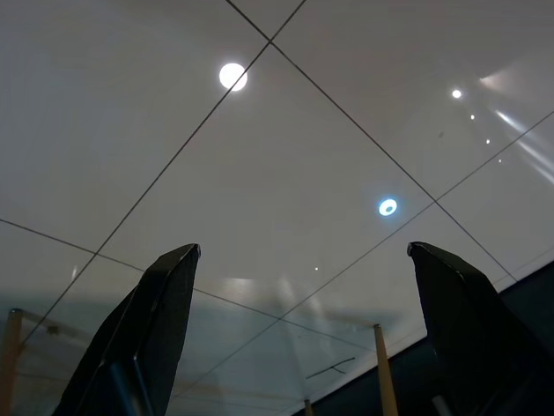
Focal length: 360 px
Q1. Need to know if point x=485, y=404 is further from the camera than point x=289, y=65. (yes/no)
A1. No.

Q2. Which is further into the scene, point x=269, y=70 or point x=89, y=273?
A2. Point x=89, y=273.

Q3. How far away from the viewer does point x=20, y=298 sit?
A3. Roughly 86.1 cm.

Q4. If I'm looking through this camera, how far away is point x=274, y=261?
A4. Roughly 89.9 cm.

Q5. From point x=275, y=324, how far is point x=89, y=273?
A5. Roughly 53.1 cm.

